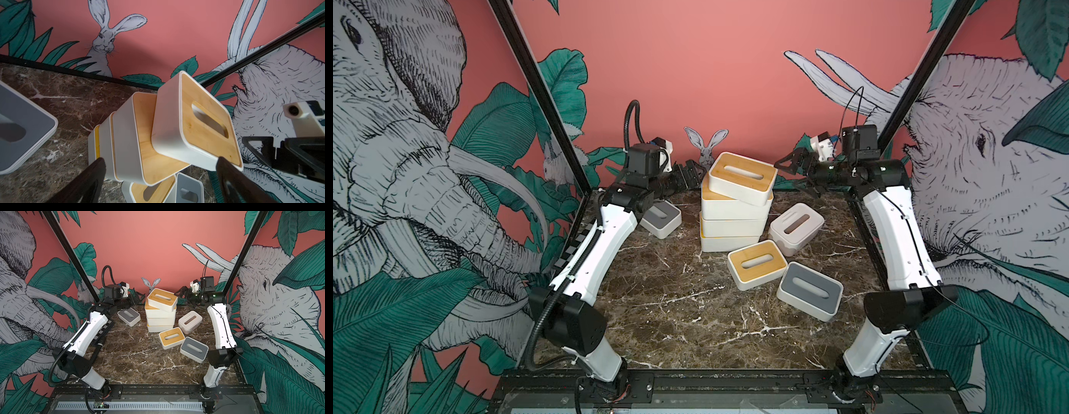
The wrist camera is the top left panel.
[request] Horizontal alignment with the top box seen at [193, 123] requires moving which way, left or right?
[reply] right
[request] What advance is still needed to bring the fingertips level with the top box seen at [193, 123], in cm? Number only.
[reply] 6
